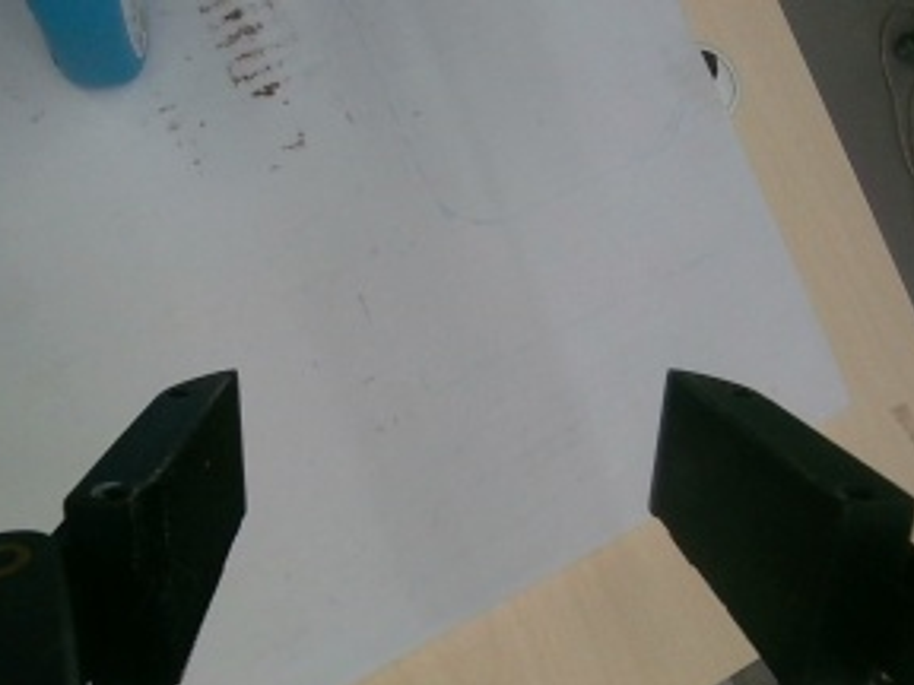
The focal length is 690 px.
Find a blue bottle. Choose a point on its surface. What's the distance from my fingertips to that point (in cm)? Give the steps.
Where the fingertips would meet: pixel (440, 420), depth ≈ 11.2 cm
Blue bottle: pixel (93, 33), depth ≈ 30.7 cm
Forward = object depth - fingertip depth = 30.7 - 11.2 = 19.5 cm
Right of the fingertips ≈ -14.0 cm
Down from the fingertips ≈ -16.2 cm
Straight-line distance = sqrt(forward^2 + right^2 + down^2) = sqrt(19.5^2 + (-14.0)^2 + (-16.2)^2) = 29.0 cm
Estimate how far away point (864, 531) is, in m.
0.07
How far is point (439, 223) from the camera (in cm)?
39.0
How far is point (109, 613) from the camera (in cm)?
7.1
